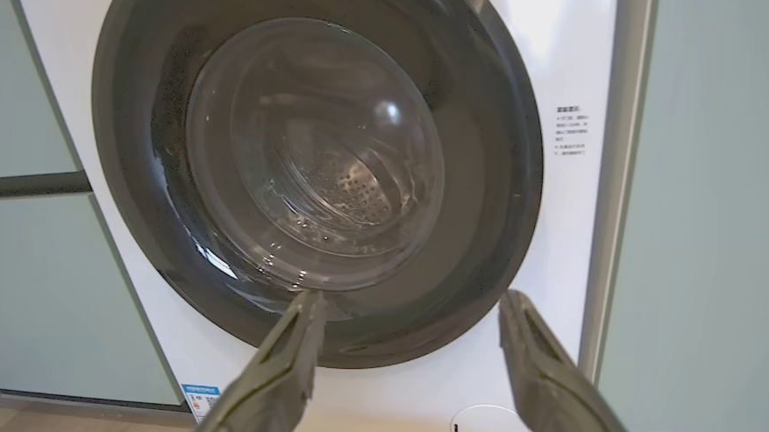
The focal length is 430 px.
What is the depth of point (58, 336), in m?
0.706
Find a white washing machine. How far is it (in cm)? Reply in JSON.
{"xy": [558, 33], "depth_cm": 40.0}
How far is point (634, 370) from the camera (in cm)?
56.5
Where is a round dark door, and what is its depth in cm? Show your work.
Position in the image: (313, 147)
Edges: (97, 143), (540, 143)
Size in pixels = 540 - 97 = 443 px
True size ≈ 47.9 cm
Depth = focal length × true size / size in pixels = 430 × 47.9 / 443 = 46.5 cm
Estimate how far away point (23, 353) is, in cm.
74.8
